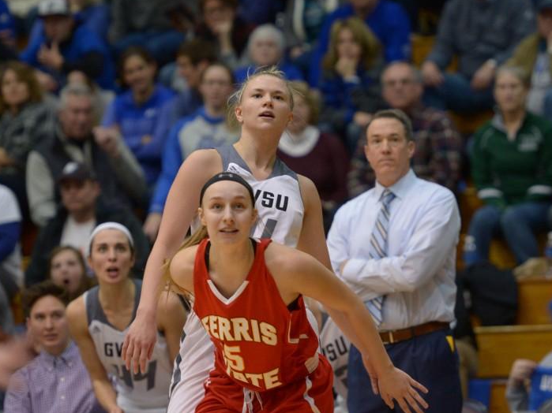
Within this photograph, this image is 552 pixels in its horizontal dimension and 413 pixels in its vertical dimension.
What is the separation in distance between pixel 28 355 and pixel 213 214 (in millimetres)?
5012

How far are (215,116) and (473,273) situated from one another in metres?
2.97

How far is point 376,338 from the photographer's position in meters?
8.48

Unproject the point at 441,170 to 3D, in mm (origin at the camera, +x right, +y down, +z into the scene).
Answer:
(1126, -244, 15611)

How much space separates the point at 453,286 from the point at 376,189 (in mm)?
649

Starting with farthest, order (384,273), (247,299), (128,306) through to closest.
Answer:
(128,306) > (384,273) > (247,299)

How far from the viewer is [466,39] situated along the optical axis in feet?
63.3

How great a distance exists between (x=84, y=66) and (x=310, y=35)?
2042 millimetres

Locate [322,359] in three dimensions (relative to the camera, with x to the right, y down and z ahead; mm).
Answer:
(182, 596, 8967)

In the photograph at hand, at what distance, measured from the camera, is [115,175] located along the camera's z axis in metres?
18.0

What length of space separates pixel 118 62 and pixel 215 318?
13180mm

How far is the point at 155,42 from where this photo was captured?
2110 centimetres

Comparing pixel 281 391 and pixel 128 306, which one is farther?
pixel 128 306

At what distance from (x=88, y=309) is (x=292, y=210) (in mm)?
2996

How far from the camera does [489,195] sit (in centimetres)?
1671

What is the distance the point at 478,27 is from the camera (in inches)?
761

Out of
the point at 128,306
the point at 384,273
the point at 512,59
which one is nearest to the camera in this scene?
the point at 384,273

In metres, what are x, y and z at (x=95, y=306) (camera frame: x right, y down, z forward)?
(-0.94, 0.53, 11.99)

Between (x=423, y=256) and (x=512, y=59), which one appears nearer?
(x=423, y=256)

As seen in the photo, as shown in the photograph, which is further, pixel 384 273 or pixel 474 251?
pixel 474 251

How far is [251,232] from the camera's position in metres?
9.33

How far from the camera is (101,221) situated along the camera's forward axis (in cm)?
1671

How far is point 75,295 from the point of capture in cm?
1400
